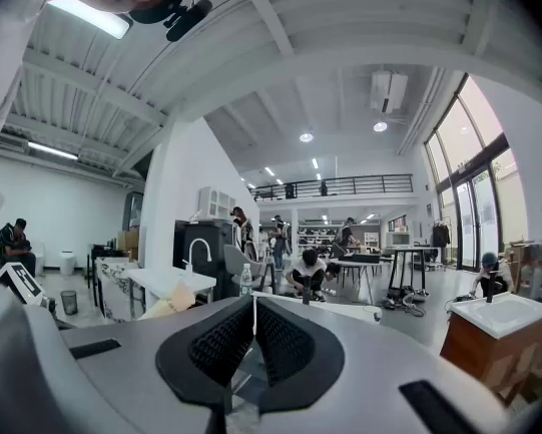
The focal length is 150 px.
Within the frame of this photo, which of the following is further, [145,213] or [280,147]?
[280,147]

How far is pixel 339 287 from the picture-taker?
8.428 feet

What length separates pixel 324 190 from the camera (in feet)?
21.297

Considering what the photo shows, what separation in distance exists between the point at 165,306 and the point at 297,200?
20.762 ft

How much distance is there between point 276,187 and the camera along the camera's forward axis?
7.127 meters

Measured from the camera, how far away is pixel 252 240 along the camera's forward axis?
3.179 m

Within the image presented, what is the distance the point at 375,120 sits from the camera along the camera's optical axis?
4.715 metres

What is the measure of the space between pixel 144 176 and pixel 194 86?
9.133 feet

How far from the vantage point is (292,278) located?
198.2cm

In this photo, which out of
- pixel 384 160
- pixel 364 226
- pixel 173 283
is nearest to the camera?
pixel 173 283

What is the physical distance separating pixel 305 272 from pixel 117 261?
94.43 inches

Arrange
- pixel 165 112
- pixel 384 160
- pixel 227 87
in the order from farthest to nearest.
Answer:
pixel 384 160 > pixel 165 112 > pixel 227 87

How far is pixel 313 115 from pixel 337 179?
2802 millimetres

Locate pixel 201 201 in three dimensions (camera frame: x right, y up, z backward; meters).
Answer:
(-1.356, 0.304, -2.783)

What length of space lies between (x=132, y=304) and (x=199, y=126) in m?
3.325

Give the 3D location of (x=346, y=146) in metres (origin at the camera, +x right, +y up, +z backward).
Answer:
(3.248, 2.995, -5.915)

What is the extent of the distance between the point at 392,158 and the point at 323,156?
3.003 m

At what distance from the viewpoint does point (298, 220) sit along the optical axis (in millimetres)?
6736

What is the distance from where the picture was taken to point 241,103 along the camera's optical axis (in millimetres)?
4877

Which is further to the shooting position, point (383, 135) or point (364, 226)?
point (364, 226)

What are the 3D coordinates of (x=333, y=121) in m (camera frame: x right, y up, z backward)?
(2.579, 3.860, -5.455)

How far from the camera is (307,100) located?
475.2cm

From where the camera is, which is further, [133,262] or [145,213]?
[145,213]
